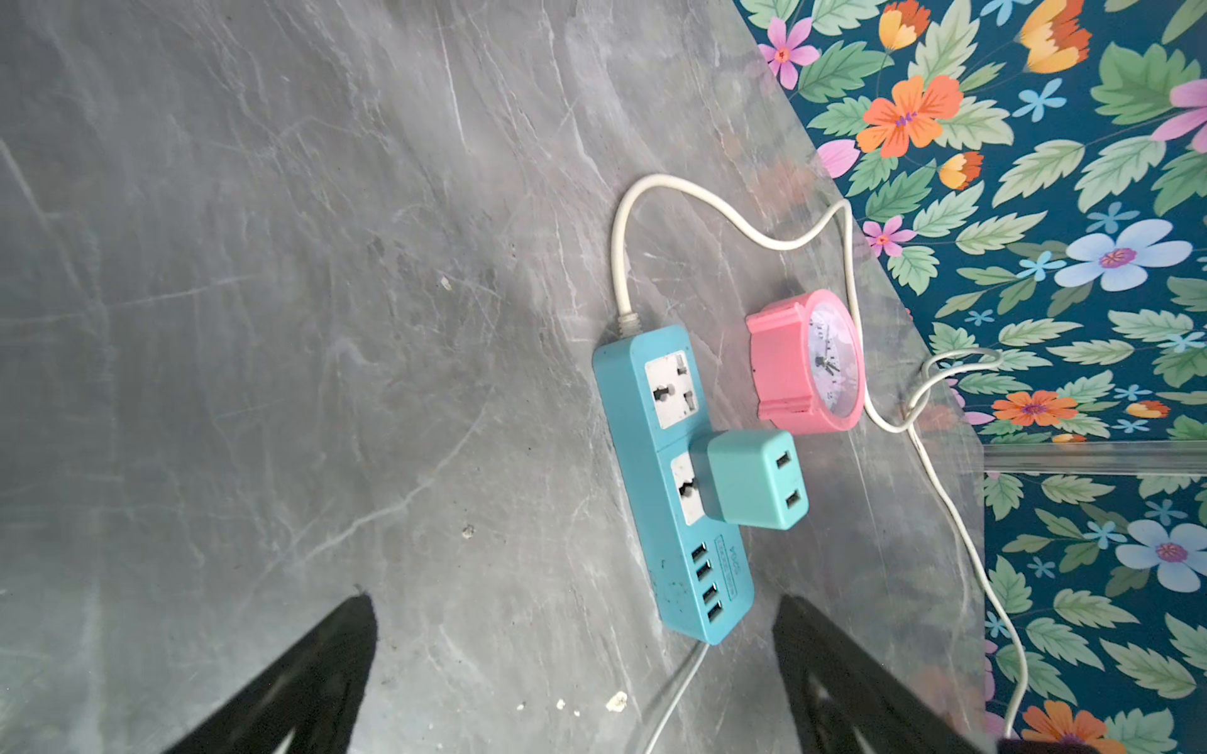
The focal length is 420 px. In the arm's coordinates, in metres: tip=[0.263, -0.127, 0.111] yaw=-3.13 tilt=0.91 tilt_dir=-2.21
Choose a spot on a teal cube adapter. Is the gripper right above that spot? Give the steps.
Teal cube adapter: at (751, 480)
Spot straight below the gripper: (435, 555)
Error right in the picture ~ 0.129 m
Error up in the picture ~ 0.026 m
Picture right, in the arm's axes = (cos(yaw), sin(yaw)) = (cos(-3.13), sin(-3.13)) = (-1.000, -0.012)
Picture up, in the arm's axes = (-sin(yaw), cos(yaw)) = (0.012, -1.000)
Move = error right * picture right + error up * picture up = 0.129 * (-1.000, -0.012) + 0.026 * (0.012, -1.000) = (-0.129, -0.028) m
Goal = tip + move = (0.263, -0.127) + (-0.129, -0.028) = (0.134, -0.155) m
Distance to move = sqrt((-0.129)**2 + (-0.028)**2) = 0.132 m
Lined up (within 0.02 m)? 0.132 >= 0.02, so no
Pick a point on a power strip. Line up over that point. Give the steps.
Power strip: at (644, 470)
Spot straight below the gripper: (435, 555)
Error right in the picture ~ 0.101 m
Error up in the picture ~ 0.031 m
Picture right, in the arm's axes = (cos(yaw), sin(yaw)) = (cos(-3.13), sin(-3.13)) = (-1.000, -0.012)
Picture up, in the arm's axes = (-sin(yaw), cos(yaw)) = (0.012, -1.000)
Move = error right * picture right + error up * picture up = 0.101 * (-1.000, -0.012) + 0.031 * (0.012, -1.000) = (-0.101, -0.032) m
Goal = tip + move = (0.263, -0.127) + (-0.101, -0.032) = (0.162, -0.159) m
Distance to move = sqrt((-0.101)**2 + (-0.032)**2) = 0.106 m
Lined up already (within 0.02 m)? 0.106 >= 0.02, so no
